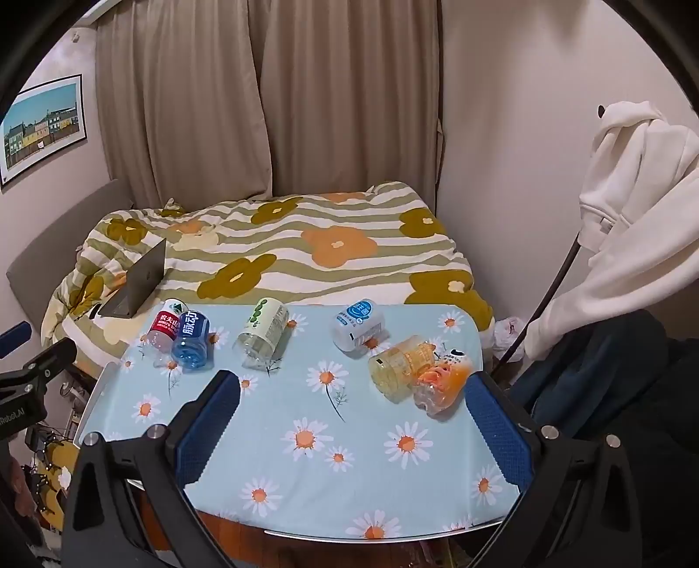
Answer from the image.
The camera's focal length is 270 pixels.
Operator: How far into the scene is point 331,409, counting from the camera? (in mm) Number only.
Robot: 355
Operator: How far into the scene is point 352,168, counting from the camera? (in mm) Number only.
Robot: 1472
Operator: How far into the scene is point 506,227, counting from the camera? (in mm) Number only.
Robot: 819
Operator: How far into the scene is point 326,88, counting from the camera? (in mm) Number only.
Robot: 1140
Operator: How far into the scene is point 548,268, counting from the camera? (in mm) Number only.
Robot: 614
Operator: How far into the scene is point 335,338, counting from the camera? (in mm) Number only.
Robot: 428
